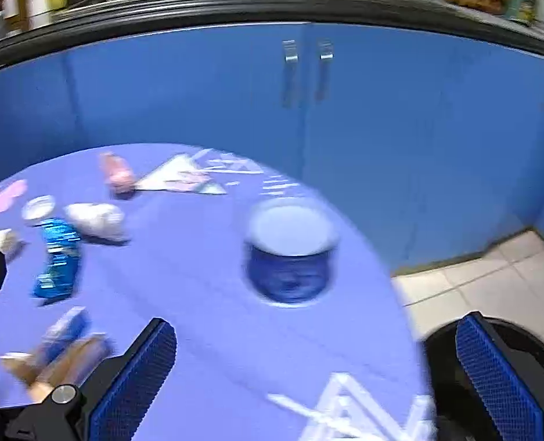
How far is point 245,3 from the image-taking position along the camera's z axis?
1.511 ft

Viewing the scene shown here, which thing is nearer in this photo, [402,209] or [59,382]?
[59,382]

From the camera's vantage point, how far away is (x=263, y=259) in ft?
0.872

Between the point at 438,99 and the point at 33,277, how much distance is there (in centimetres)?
75.5

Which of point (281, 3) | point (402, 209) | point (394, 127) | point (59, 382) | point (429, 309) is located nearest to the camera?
point (59, 382)

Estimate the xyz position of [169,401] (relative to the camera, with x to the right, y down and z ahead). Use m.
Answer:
(-0.073, 0.124, 0.217)

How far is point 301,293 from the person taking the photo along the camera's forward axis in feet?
0.909

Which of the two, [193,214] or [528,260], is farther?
[528,260]

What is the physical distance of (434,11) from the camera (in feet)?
1.771

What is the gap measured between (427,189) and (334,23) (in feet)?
1.659

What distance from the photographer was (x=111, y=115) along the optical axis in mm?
506

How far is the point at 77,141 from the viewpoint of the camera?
1.694 feet

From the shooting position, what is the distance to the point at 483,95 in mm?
684

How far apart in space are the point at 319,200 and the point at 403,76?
388 millimetres

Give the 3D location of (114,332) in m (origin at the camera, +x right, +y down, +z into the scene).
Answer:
(-0.128, 0.088, 0.255)

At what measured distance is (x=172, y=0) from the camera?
1.464 feet

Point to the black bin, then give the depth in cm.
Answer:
(463, 394), 41.9 cm

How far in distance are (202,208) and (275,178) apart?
0.096 m
